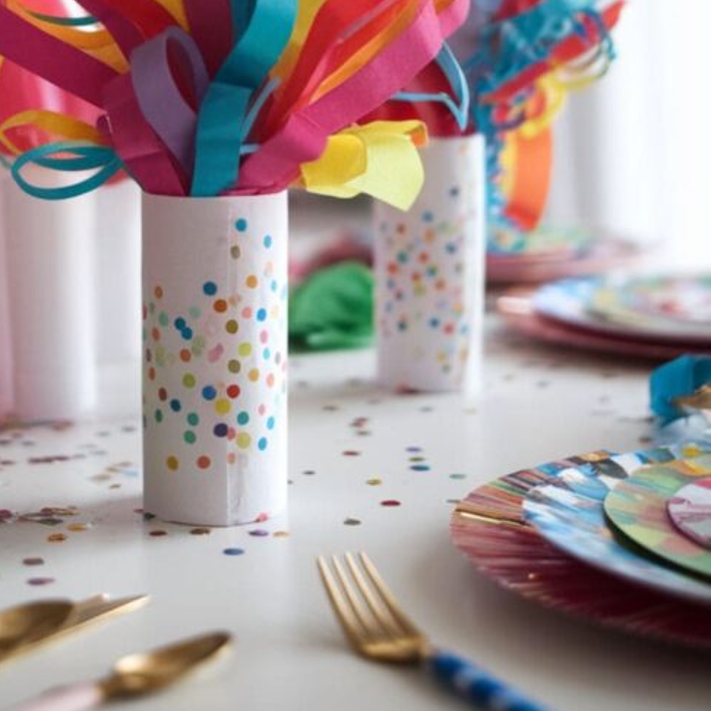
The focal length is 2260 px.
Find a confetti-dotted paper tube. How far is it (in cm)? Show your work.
Position in the image: (214, 357)
Endpoints: (214, 199), (214, 523)
Apparent size = 523 - 199 = 324 px
True size ≈ 10.1 cm
Distance = focal length × true size / apparent size = 2260 × 10.1 / 324 = 70.5 cm
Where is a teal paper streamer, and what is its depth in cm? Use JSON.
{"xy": [246, 59], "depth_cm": 69.4}
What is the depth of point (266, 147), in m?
0.706
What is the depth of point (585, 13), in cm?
96.6
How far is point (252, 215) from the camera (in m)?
0.710
